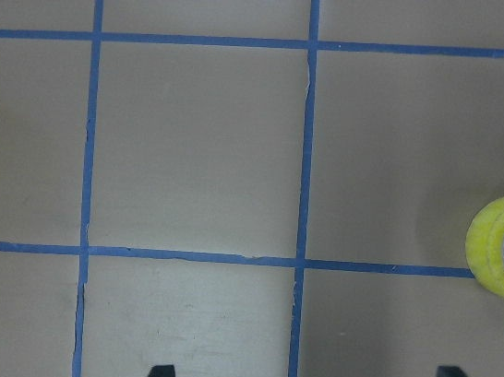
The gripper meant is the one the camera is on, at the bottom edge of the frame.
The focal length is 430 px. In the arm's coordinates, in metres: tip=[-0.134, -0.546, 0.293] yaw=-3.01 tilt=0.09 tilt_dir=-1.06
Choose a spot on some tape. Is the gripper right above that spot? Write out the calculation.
Tape: at (491, 225)
Going straight down, the gripper lands at: (290, 271)
Gap right in the picture ≈ 0.191 m
Gap up in the picture ≈ 0.048 m
Picture right, in the arm's axes = (cos(yaw), sin(yaw)) = (cos(-3.01), sin(-3.01)) = (-0.991, -0.131)
Picture up, in the arm's axes = (-sin(yaw), cos(yaw)) = (0.131, -0.991)
Move = gap right × picture right + gap up × picture up = 0.191 × (-0.991, -0.131) + 0.048 × (0.131, -0.991) = (-0.183, -0.073) m
Target = tip + move = (-0.134, -0.546) + (-0.183, -0.073) = (-0.317, -0.619) m
Length of the move = √((-0.183)² + (-0.073)²) = 0.197 m
Lined up (within 0.02 m)? 0.197 ≥ 0.02, so no
